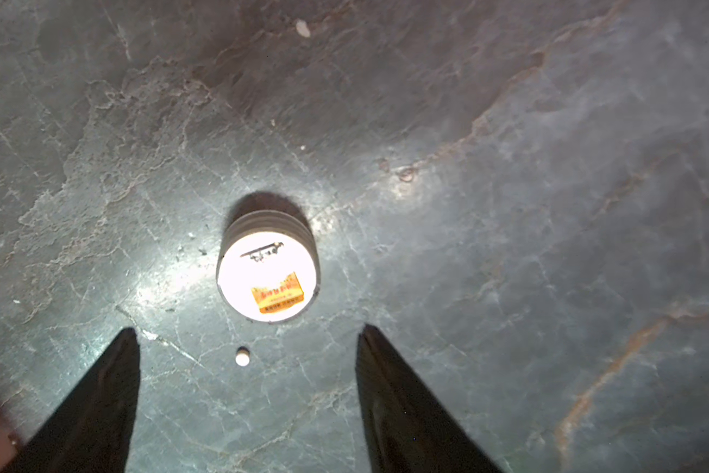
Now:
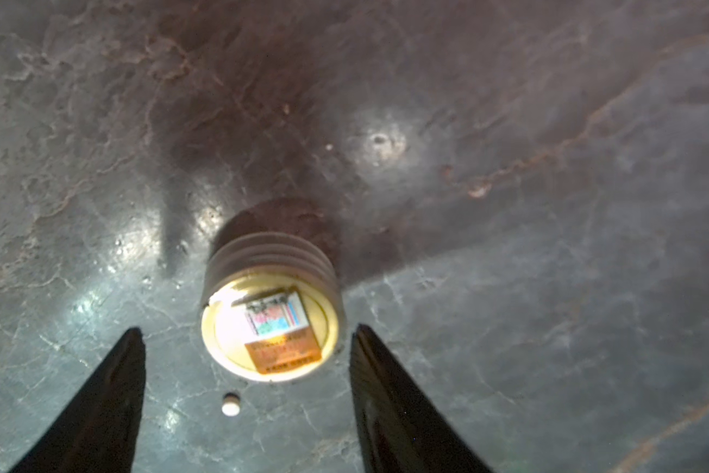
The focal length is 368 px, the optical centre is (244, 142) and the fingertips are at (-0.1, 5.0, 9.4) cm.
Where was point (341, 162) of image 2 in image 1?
[311, 158]
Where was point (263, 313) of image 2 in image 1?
[261, 261]
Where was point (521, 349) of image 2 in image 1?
[462, 305]
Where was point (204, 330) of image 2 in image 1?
[220, 286]
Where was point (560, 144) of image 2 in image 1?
[458, 142]
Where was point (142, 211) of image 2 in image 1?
[179, 196]
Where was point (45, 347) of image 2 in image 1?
[105, 306]
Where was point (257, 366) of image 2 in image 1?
[259, 306]
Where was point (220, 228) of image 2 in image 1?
[232, 207]
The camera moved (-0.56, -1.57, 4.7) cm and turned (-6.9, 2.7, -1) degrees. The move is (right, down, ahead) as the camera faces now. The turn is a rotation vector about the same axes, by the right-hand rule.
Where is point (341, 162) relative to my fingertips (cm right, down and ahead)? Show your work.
Match in image 1: (311, 158)
Lens distortion: small
Corrected for the turn = (311, 158) rotated by (6.9, -2.7, 1) degrees = (293, 115)
Disparity in x = 293 - 341 = -48 px
Pixels from centre = 293 - 244 = 49 px
Depth = (focal length * move right - pixels from centre * move ahead) / disparity = (368 * (-0.56) - 49 * 4.7) / (-48) = (-206.08 - 230.3) / (-48) = -436.38 / (-48) = 9.1 cm
Right of the camera = (x - centre x) * depth / focal length = (341 - 244) * 9.1 / 368 = 2.4 cm
Down from the camera = (y - centre y) * depth / focal length = (162 - 142) * 9.1 / 368 = 0.5 cm
Offset = (right, down, depth) - fingertips = (2.4, 0.5, 9.1) - (-0.1, 5.0, 9.4) = (2.5, -4.5, -0.3) cm
Would the fingertips close on that exact spot? no
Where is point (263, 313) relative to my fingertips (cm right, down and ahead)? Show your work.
Match in image 1: (261, 261)
Lens distortion: small
Corrected for the turn = (261, 261) rotated by (6.9, -2.7, 1) degrees = (242, 214)
Disparity in y = 214 - 313 = -99 px
Pixels from centre = 214 - 142 = 72 px
Depth = (focal length * move down - pixels from centre * move ahead) / disparity = (368 * (-1.57) - 72 * 4.7) / (-99) = (-577.76 - 338.4) / (-99) = -916.16 / (-99) = 9.3 cm
Right of the camera ≈ 0.5 cm
Down from the camera ≈ 4.0 cm
Offset = (right, down, depth) - fingertips = (0.5, 4.0, 9.3) - (-0.1, 5.0, 9.4) = (0.6, -1.0, -0.1) cm
Would the fingertips close on that exact spot? yes
